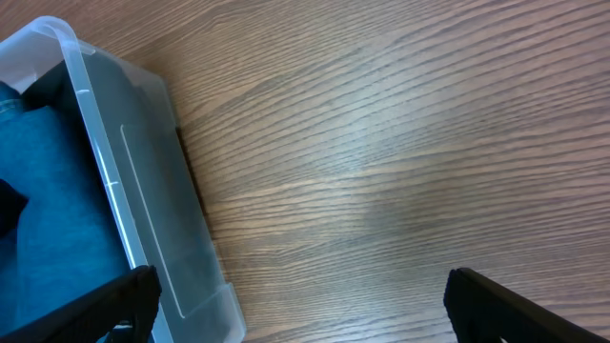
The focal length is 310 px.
**Is the gripper more to the left than the blue cloth at (71, 255) is? (Y/N)**
N.

**Give the along-axis distance from the fingertip plane to the blue cloth at (71, 255). Round it. Don't use digits.**
Six inches.

**Say how far the tool tip is from the container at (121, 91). Round it. Don't use digits.**
Twelve inches.

